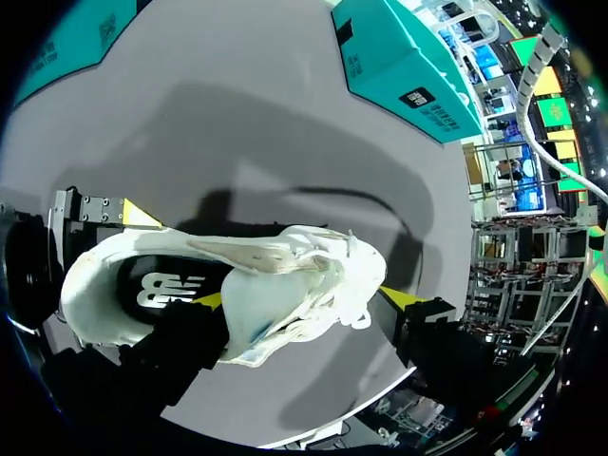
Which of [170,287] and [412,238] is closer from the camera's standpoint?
[170,287]

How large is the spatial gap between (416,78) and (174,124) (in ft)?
1.084

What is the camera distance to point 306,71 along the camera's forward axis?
0.790 ft

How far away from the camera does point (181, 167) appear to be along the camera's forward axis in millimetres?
166

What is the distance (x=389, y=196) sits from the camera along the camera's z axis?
1.017 feet

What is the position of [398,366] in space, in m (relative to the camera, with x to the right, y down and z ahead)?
(0.208, 0.339, 0.337)

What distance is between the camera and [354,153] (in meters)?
0.275

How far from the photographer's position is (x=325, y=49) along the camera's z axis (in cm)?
26.2

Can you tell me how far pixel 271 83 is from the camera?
213 mm

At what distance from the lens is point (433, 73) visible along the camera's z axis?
19.5 centimetres

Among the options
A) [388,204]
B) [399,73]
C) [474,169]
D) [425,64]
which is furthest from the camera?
[474,169]

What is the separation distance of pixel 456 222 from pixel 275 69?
58.8 cm

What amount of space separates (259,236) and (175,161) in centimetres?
11.7

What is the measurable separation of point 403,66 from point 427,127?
223 mm

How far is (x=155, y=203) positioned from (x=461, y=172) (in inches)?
31.05

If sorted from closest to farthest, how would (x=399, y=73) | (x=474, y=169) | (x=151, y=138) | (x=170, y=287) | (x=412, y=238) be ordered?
(x=170, y=287), (x=151, y=138), (x=399, y=73), (x=412, y=238), (x=474, y=169)

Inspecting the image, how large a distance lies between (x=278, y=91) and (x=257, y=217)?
0.162 metres

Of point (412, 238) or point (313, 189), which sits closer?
point (313, 189)

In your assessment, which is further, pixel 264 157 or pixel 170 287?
pixel 264 157

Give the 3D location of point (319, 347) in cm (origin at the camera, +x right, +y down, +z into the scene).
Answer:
(1.5, 17.5, 23.5)

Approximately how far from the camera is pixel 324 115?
0.251 metres

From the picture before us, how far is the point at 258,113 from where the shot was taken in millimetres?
206

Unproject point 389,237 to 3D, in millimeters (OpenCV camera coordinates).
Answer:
(131, 29, 306)
